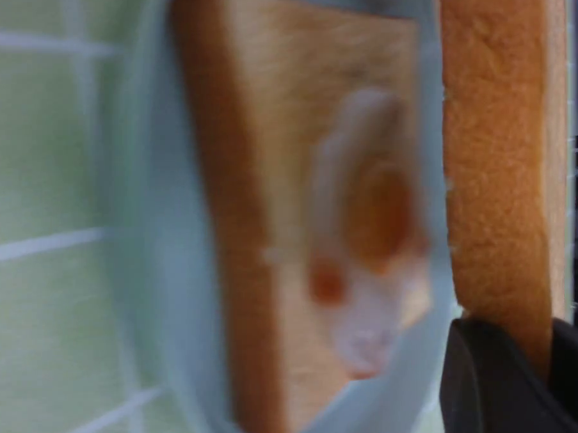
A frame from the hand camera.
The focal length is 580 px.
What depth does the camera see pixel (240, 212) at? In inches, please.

5.9 inches.

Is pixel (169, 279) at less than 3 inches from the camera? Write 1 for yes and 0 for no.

0

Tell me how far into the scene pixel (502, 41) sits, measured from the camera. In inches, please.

4.1 inches.

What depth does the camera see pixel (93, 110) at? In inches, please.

5.2 inches.

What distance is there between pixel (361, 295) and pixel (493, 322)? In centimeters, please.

7.8 centimeters.

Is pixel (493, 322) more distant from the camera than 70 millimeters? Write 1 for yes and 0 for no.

1

